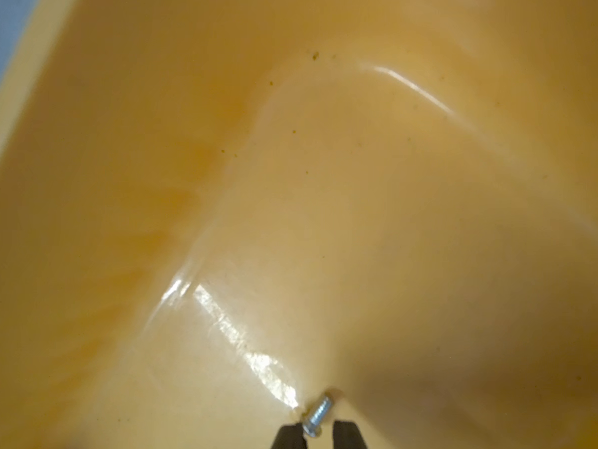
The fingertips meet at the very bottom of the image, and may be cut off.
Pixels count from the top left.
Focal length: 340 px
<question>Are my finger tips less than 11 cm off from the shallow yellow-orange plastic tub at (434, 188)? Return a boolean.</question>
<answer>True</answer>
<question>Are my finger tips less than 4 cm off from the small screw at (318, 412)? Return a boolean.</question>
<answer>True</answer>
